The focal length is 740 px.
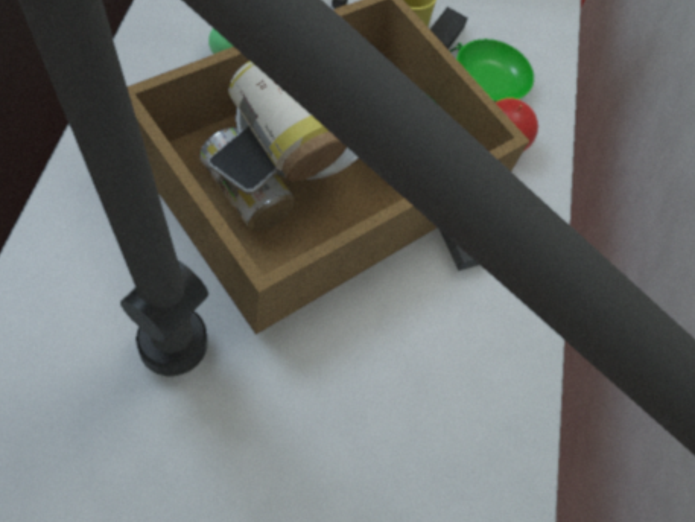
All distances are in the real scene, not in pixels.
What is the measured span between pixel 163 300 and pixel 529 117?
56.6cm

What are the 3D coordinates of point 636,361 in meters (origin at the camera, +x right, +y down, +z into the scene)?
(0.133, 0.046, 0.329)

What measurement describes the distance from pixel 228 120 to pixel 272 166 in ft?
0.553

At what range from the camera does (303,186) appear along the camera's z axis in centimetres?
98.6

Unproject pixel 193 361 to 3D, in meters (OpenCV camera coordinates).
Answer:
(-0.165, 0.108, 0.838)

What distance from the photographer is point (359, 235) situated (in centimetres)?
82.8

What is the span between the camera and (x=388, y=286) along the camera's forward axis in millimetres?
938

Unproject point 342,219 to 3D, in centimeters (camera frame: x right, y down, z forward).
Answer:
(-0.5, -5.4, 97.1)

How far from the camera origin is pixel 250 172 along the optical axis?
34.71 inches

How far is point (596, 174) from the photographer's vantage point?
1568 mm

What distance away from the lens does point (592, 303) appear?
326mm

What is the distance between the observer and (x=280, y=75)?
1.078ft

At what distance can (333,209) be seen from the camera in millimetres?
976

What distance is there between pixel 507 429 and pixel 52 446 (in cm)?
49.3

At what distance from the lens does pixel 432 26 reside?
44.26 inches
